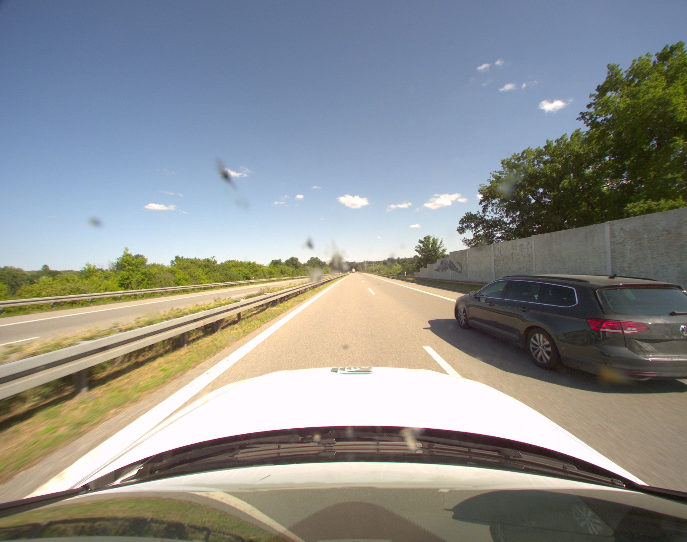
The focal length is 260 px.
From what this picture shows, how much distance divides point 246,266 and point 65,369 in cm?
4847

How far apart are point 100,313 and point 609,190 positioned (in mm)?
42317

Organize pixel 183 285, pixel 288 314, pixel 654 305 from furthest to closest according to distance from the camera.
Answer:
1. pixel 183 285
2. pixel 288 314
3. pixel 654 305

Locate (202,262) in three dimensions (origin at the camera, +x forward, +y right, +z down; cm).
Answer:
(4206, -2389, -107)

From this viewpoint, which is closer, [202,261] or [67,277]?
[67,277]

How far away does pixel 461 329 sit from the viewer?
6.53m

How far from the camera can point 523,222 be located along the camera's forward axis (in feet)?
142

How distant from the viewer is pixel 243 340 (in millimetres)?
5821

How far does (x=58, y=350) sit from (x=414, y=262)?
4351 cm

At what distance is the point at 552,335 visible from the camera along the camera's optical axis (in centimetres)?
369

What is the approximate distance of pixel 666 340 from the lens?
2402 mm

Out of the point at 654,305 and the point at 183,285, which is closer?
the point at 654,305

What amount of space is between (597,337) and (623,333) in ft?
0.93

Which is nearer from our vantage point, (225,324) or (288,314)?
(225,324)

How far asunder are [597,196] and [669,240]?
29.5m

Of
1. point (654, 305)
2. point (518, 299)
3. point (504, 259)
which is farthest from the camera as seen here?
point (504, 259)

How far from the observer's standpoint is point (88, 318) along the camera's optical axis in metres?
10.9

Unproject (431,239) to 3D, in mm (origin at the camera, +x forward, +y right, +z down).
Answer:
(43621, 14059, -4972)

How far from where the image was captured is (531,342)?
4.14m

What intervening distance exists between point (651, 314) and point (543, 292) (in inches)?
59.4

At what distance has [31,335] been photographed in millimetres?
8021

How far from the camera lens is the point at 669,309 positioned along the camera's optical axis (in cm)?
256

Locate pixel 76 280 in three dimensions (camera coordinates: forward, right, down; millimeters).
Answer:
(20759, -21904, 895)
